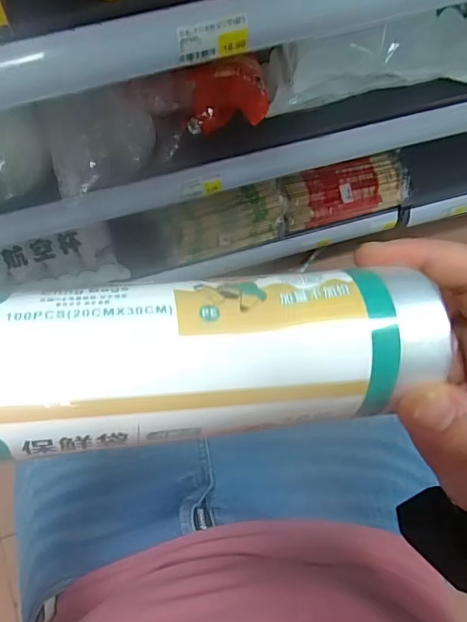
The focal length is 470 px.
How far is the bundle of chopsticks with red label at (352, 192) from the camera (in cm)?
92.6
